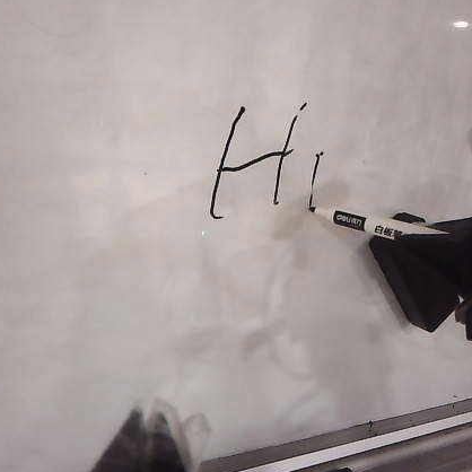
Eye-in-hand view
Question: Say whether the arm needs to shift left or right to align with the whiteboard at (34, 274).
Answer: Left

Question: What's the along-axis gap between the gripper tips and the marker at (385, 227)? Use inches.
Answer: Approximately 10.6 in

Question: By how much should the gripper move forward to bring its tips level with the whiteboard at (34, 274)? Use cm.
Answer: Approximately 22.8 cm

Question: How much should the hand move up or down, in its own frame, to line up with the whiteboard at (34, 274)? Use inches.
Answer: Down: 4.9 in

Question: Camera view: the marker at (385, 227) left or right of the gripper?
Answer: Right

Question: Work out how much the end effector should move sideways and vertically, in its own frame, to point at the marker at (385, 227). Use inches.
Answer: Right: 5.9 in, down: 4.3 in

